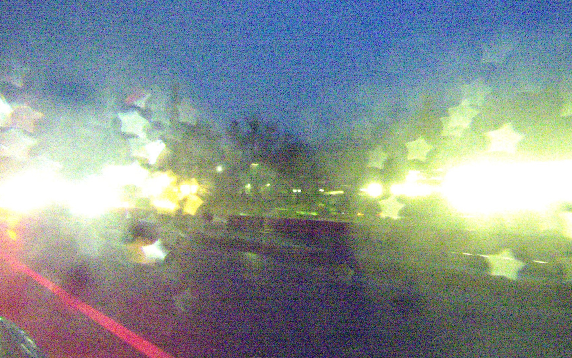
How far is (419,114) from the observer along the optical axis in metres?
41.1

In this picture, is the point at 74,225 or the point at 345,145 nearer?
the point at 74,225

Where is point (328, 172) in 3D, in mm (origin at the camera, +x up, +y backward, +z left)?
(1021, -55357, -7326)

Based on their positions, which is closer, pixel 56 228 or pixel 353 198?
pixel 56 228

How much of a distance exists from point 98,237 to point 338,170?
4598 cm

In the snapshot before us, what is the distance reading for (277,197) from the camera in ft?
157

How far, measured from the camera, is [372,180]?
48.9m

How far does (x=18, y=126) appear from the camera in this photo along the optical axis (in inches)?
132

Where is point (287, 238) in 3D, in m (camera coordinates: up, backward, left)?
(-3.59, -19.93, -0.08)

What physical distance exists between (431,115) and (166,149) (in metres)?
45.1

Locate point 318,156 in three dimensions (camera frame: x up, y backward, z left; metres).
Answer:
(4.03, -58.71, -6.04)

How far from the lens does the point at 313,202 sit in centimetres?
5746

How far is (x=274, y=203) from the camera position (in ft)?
158

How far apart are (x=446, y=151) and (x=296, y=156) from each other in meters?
31.7

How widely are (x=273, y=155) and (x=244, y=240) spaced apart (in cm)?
5631

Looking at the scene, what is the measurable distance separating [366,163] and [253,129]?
3043 centimetres

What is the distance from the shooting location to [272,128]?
7630 centimetres

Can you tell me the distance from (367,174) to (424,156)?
30.8ft

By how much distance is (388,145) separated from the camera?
152 ft

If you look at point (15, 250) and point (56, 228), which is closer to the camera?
point (15, 250)

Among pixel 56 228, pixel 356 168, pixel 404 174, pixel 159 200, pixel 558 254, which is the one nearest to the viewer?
pixel 558 254

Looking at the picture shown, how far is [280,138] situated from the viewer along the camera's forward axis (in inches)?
2944

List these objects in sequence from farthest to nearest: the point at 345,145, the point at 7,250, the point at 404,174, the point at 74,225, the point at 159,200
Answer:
the point at 159,200 → the point at 345,145 → the point at 404,174 → the point at 74,225 → the point at 7,250
